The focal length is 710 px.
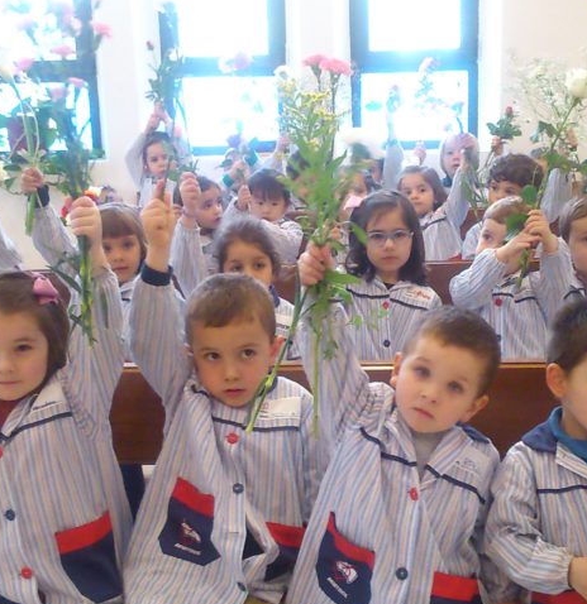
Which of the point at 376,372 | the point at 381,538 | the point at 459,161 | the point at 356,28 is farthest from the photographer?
the point at 356,28

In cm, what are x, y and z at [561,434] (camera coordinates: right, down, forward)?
(65, 32, 173)

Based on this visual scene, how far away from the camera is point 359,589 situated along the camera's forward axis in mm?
1660

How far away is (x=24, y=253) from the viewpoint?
6709 millimetres

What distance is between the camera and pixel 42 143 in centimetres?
165

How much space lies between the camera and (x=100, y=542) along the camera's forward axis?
70.8 inches

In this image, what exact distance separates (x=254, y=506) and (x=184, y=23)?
609cm

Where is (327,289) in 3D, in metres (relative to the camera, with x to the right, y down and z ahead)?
(0.07, -0.03, 1.55)

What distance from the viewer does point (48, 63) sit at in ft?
5.23

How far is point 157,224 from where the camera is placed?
1750 millimetres

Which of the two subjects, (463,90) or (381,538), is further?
(463,90)

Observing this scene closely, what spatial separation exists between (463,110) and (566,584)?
20.9 feet

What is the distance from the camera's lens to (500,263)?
267 cm

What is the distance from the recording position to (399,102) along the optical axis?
3959mm

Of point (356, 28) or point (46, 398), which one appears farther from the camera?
point (356, 28)

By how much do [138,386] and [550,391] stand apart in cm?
119

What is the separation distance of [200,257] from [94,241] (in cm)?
146

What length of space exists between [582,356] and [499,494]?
389 mm

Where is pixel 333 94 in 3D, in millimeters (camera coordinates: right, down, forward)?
(159, -830, 2828)

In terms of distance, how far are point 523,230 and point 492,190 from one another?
6.19 ft

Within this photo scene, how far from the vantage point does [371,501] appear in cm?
167

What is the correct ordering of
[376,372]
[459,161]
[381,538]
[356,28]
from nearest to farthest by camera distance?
[381,538], [376,372], [459,161], [356,28]
